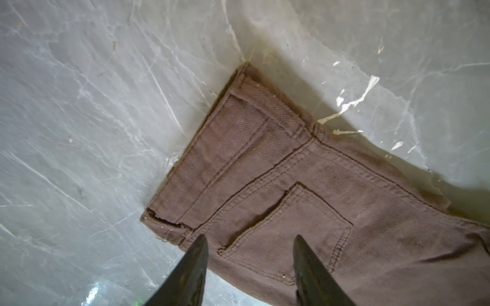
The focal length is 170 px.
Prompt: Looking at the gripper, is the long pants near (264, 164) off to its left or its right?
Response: Right

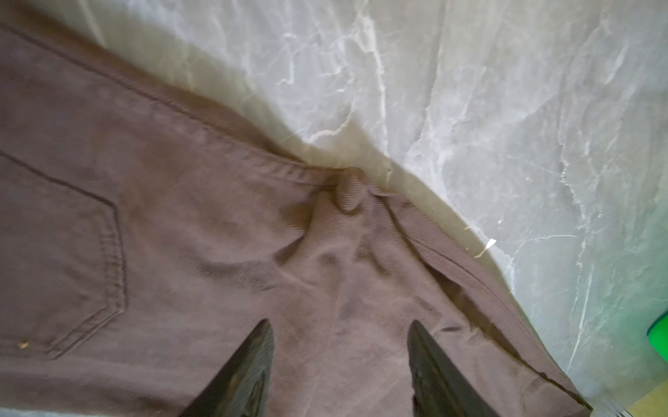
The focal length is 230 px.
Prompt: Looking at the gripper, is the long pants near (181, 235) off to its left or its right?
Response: Left

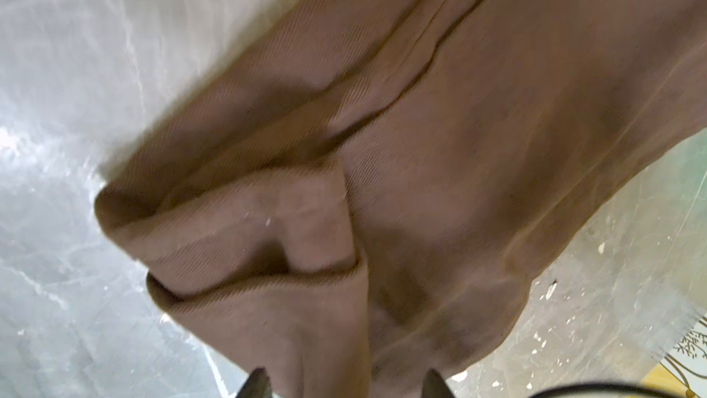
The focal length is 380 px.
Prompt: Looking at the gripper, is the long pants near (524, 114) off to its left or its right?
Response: Right

